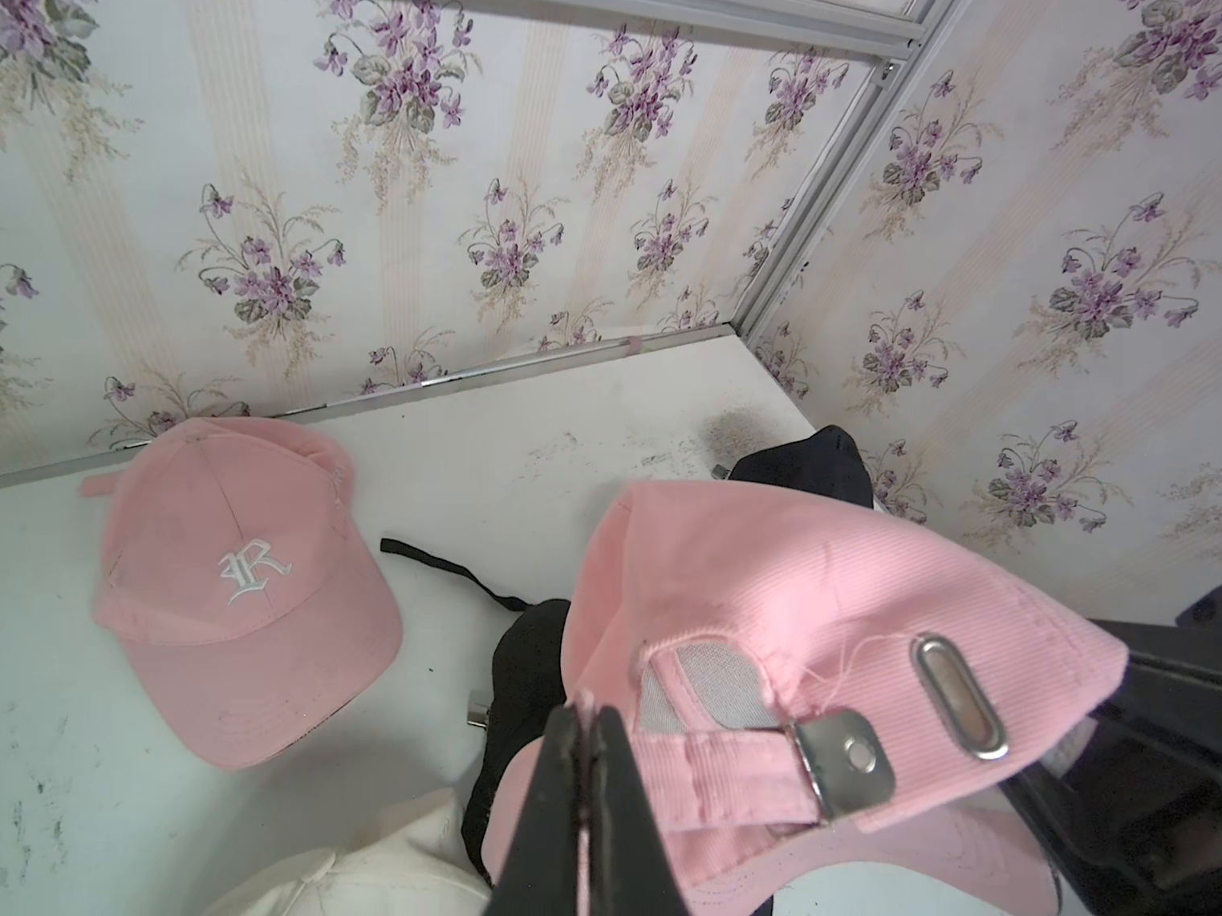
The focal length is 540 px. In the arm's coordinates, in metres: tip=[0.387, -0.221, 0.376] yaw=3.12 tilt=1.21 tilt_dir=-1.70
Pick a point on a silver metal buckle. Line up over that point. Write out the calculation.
Silver metal buckle: at (846, 764)
Going straight down, the gripper lands at: (453, 872)
Offset right in the picture ~ 0.061 m
Offset up in the picture ~ 0.001 m
Picture right, in the arm's axes = (cos(yaw), sin(yaw)) = (cos(3.12), sin(3.12)) = (-1.000, 0.022)
Picture up, in the arm's axes = (-sin(yaw), cos(yaw)) = (-0.022, -1.000)
Move = offset right * picture right + offset up * picture up = 0.061 * (-1.000, 0.022) + 0.001 * (-0.022, -1.000) = (-0.061, 0.000) m
New position = tip + move = (0.387, -0.221) + (-0.061, 0.000) = (0.326, -0.221) m
Distance to move = sqrt((-0.061)**2 + 0.000**2) = 0.061 m
Lined up before the move (within 0.02 m)? 0.061 >= 0.02, so no
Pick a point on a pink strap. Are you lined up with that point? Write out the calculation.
Pink strap: at (718, 777)
Going straight down, the gripper lands at: (453, 872)
Offset right in the picture ~ 0.029 m
Offset up in the picture ~ -0.002 m
Picture right, in the arm's axes = (cos(yaw), sin(yaw)) = (cos(3.12), sin(3.12)) = (-1.000, 0.022)
Picture up, in the arm's axes = (-sin(yaw), cos(yaw)) = (-0.022, -1.000)
Move = offset right * picture right + offset up * picture up = 0.029 * (-1.000, 0.022) + (-0.002) * (-0.022, -1.000) = (-0.029, 0.003) m
New position = tip + move = (0.387, -0.221) + (-0.029, 0.003) = (0.358, -0.218) m
Distance to move = sqrt((-0.029)**2 + 0.003**2) = 0.029 m
Lined up (within 0.02 m)? 0.029 >= 0.02, so no
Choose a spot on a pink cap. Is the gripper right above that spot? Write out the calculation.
Pink cap: at (247, 606)
Going straight down, the gripper lands at: (453, 872)
Offset right in the picture ~ -0.163 m
Offset up in the picture ~ 0.140 m
Picture right, in the arm's axes = (cos(yaw), sin(yaw)) = (cos(3.12), sin(3.12)) = (-1.000, 0.022)
Picture up, in the arm's axes = (-sin(yaw), cos(yaw)) = (-0.022, -1.000)
Move = offset right * picture right + offset up * picture up = -0.163 * (-1.000, 0.022) + 0.140 * (-0.022, -1.000) = (0.160, -0.144) m
New position = tip + move = (0.387, -0.221) + (0.160, -0.144) = (0.547, -0.365) m
Distance to move = sqrt(0.160**2 + (-0.144)**2) = 0.215 m
Lined up (within 0.02 m)? 0.215 >= 0.02, so no
